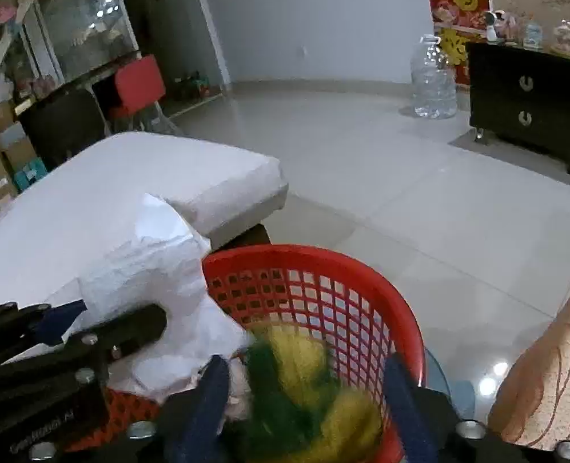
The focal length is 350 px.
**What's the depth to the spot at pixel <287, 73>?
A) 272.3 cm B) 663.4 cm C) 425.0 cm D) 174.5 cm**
A

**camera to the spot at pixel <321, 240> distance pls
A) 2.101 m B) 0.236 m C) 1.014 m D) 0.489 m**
C

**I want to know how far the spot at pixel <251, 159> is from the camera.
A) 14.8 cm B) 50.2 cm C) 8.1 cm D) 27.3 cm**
B

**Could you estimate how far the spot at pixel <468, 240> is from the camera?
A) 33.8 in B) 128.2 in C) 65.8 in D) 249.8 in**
A

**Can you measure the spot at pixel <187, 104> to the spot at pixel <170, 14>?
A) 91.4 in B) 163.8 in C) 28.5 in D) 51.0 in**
D

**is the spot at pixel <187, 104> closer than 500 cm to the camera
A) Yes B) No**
A

